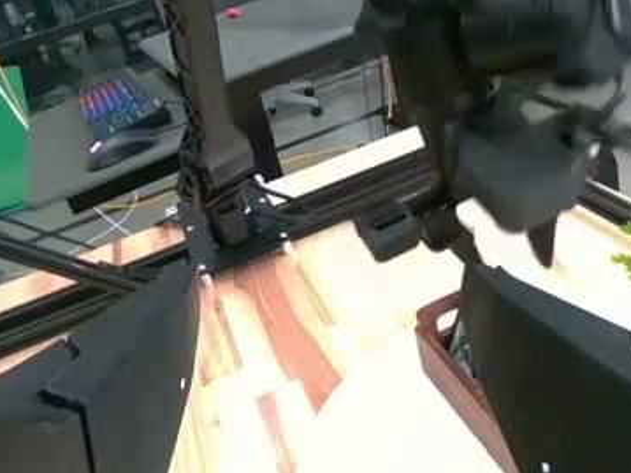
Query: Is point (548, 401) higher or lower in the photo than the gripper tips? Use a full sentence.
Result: In the photo, point (548, 401) appears lower than the gripper tips.
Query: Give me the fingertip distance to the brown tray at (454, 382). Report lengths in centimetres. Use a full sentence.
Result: The brown tray at (454, 382) sits 35.7 centimeters from the gripper's fingertips.
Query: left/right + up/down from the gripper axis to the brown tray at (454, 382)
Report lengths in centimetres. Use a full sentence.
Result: Aligning the claw with the brown tray at (454, 382) in the gripper's own frame takes 11.2 centimeters to the right and 22.8 centimeters down.
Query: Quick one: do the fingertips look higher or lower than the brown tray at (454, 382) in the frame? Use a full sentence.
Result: In the frame, the fingertips appear higher than the brown tray at (454, 382).
